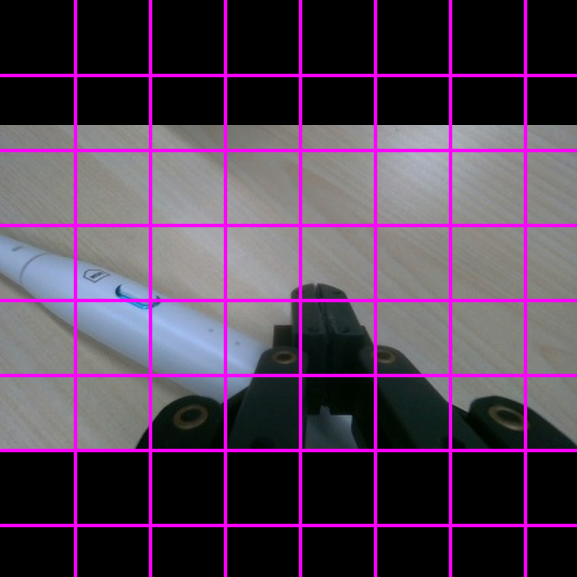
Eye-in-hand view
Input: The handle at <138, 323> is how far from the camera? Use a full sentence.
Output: The distance from the camera to the handle at <138, 323> is 87 mm.
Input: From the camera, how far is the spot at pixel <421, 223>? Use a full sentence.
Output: The distance between the camera and the spot at pixel <421, 223> comes out to 150 mm.
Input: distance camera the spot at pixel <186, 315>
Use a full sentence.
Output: Measured from the camera, the spot at pixel <186, 315> is 91 mm away.
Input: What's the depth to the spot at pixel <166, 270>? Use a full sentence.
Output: The image puts the spot at pixel <166, 270> at a depth of 131 mm.
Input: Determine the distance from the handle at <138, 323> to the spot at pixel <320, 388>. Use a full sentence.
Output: The handle at <138, 323> and the spot at pixel <320, 388> sit about 56 mm from each other.
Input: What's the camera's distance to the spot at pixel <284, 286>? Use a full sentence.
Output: The camera is separated from the spot at pixel <284, 286> by 132 mm.
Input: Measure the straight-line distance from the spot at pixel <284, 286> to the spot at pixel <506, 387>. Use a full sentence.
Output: The estimated distance from the spot at pixel <506, 387> to the spot at pixel <284, 286> is 104 mm.
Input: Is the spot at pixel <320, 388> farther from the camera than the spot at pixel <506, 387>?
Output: No
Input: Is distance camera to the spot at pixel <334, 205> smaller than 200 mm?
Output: Yes
